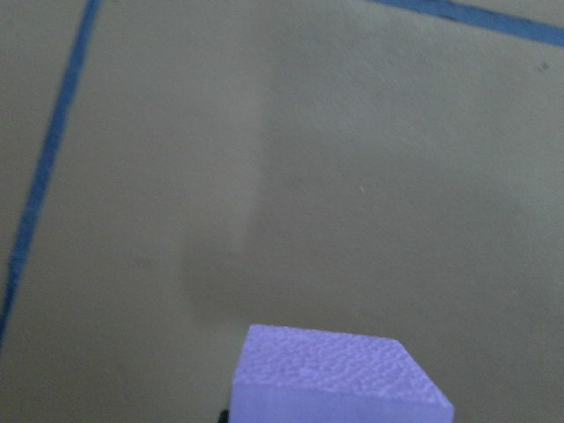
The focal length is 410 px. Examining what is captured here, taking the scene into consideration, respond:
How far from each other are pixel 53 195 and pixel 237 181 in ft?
0.341

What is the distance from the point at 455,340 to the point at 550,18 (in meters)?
0.175

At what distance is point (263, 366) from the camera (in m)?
0.111

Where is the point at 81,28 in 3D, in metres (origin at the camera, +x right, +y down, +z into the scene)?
(-0.115, -0.103, 0.231)

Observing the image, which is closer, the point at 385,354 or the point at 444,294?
the point at 385,354

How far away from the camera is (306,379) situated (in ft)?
0.343

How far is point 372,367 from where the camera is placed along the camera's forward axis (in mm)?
116

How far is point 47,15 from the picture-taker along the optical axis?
9.16 inches

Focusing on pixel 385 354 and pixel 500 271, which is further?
pixel 500 271

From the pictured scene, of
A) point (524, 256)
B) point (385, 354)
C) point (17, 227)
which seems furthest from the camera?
point (17, 227)

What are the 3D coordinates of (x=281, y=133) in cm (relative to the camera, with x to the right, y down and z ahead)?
(-0.1, -4.1, 21.9)

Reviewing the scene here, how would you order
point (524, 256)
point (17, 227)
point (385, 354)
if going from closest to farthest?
point (385, 354), point (524, 256), point (17, 227)

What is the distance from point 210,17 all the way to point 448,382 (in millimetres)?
231

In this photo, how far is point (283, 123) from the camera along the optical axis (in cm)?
21.9

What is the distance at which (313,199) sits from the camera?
0.707 ft

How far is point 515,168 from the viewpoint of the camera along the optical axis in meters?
0.209

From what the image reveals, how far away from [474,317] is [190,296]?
0.482ft

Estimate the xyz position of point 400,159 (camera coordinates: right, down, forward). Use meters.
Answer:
(0.061, -0.027, 0.214)

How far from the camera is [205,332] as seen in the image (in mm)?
215

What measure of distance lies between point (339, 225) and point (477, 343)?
91 mm

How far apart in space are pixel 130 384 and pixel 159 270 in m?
0.062

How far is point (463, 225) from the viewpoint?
209 millimetres

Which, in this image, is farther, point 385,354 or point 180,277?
point 180,277
